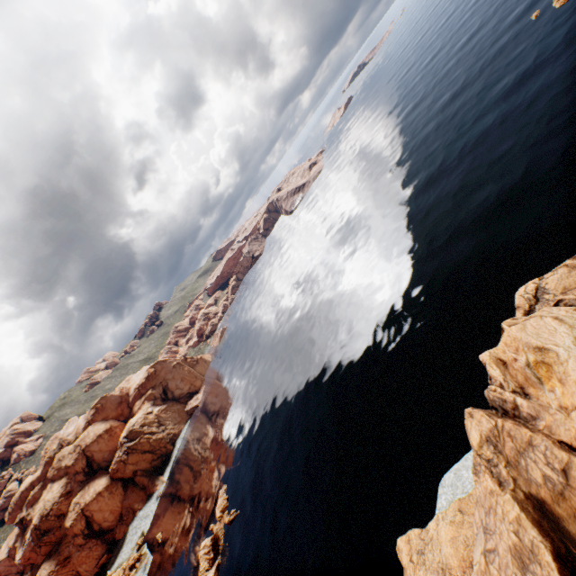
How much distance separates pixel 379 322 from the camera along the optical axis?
43375 mm

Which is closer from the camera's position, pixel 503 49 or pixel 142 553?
pixel 503 49

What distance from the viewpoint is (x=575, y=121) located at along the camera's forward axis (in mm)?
34031

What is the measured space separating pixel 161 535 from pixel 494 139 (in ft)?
334

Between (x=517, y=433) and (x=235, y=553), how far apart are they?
155 ft

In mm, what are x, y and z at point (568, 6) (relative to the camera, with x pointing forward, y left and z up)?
(47812, -46542, 46692)

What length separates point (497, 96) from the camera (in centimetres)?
5053

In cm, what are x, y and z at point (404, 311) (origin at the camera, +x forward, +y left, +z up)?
(4019, -1626, -333)

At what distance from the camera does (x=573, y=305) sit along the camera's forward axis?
503 inches

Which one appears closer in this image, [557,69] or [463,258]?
[463,258]

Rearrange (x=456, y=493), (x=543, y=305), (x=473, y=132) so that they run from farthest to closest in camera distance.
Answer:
1. (x=473, y=132)
2. (x=456, y=493)
3. (x=543, y=305)

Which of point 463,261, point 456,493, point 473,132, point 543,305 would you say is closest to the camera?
point 543,305

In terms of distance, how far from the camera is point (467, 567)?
50.7ft

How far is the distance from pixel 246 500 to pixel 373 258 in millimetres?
46955

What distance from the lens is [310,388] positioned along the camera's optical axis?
48.7 meters

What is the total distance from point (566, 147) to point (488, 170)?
938cm

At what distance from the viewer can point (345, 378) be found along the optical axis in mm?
42844

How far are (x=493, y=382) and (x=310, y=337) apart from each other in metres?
44.5

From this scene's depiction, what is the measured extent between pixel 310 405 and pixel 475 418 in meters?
33.7

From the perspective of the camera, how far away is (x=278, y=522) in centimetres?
3803

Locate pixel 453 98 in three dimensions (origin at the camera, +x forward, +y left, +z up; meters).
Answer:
(64.94, -37.24, 42.72)

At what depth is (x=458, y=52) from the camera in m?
78.0

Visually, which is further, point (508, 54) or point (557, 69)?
point (508, 54)
